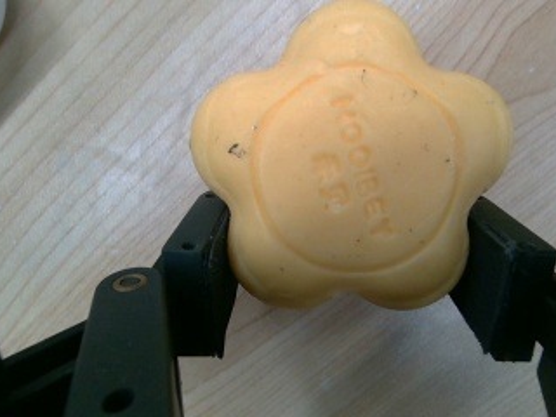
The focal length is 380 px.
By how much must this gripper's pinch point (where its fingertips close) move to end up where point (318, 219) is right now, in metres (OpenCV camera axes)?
(-0.010, 0.000, -0.048)

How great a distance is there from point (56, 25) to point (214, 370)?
0.117 m

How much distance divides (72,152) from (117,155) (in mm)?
14

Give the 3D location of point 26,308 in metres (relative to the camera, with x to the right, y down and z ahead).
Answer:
(-0.083, 0.033, 0.130)

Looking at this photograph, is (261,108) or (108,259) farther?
(108,259)

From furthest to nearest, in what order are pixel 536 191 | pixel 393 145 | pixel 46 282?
pixel 46 282 → pixel 536 191 → pixel 393 145

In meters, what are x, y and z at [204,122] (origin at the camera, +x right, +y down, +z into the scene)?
(-0.013, -0.016, 0.070)

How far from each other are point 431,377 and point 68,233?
0.126 m

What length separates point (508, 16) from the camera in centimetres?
10.0

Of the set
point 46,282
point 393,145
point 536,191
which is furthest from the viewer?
point 46,282

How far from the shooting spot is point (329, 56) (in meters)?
0.061

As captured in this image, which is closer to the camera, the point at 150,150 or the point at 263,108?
the point at 263,108

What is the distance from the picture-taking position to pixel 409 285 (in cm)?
6.4

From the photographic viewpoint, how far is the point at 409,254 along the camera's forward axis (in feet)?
0.205

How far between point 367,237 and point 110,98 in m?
0.092

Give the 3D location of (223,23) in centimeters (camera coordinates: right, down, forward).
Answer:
(-1.5, -5.3, 10.9)

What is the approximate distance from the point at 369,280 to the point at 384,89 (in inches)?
1.25

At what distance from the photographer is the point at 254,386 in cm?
12.6

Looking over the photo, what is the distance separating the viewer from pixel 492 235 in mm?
70

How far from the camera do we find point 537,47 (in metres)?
0.101

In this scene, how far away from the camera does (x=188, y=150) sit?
11.5cm

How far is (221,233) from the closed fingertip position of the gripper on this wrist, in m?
0.043

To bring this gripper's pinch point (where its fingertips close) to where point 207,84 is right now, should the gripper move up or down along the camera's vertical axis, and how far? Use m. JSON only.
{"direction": "up", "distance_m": 0.038}

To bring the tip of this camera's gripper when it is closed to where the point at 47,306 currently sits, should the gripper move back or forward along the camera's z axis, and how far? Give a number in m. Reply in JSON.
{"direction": "forward", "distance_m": 0.018}

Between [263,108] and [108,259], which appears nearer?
[263,108]

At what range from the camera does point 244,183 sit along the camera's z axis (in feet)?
0.209
